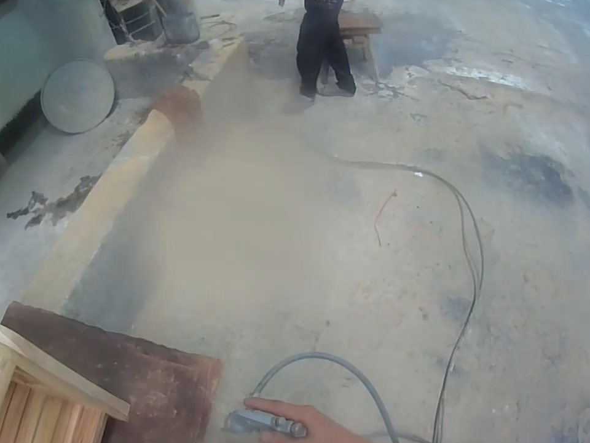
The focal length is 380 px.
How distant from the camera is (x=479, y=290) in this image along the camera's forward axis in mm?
1573

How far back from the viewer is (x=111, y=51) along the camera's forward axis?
2.444 m

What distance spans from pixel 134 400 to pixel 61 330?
1.078 feet

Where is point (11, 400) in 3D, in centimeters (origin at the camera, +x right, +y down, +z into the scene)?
(-64.3, 43.3, 62.6)

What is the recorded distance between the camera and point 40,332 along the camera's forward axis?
2.893 feet

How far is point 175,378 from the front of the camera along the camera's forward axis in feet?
2.663

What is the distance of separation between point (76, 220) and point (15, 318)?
1.609 ft

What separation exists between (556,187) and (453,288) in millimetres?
1128

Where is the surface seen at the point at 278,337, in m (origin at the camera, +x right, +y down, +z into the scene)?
(-0.058, 0.484, 1.530)

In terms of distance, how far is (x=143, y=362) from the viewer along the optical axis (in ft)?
2.740

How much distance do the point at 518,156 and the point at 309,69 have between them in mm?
1500

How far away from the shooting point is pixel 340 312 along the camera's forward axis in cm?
159.4

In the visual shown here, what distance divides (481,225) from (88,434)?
187.7cm

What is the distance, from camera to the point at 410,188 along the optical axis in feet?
6.549

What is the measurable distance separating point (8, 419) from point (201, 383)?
1.606 ft

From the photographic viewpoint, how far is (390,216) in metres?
1.874

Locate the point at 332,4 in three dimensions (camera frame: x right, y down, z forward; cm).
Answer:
(27.0, -127.4, 197.2)

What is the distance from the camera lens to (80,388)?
57.1 centimetres
